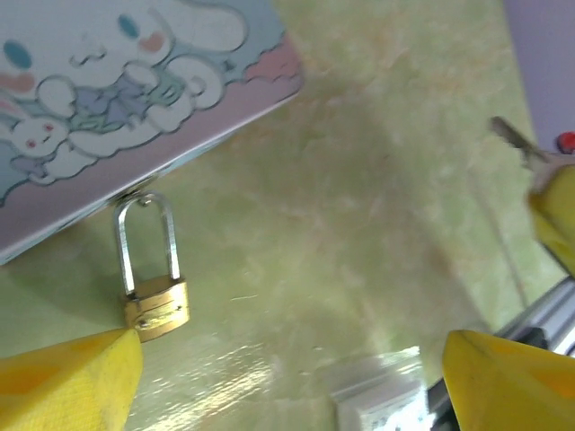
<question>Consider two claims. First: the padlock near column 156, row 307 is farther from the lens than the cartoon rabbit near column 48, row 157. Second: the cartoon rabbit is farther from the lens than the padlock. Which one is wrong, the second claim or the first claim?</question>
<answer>the second claim</answer>
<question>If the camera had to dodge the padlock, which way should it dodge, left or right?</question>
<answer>right</answer>
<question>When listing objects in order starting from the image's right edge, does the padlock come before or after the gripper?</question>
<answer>after</answer>
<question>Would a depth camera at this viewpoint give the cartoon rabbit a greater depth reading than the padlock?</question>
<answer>no</answer>
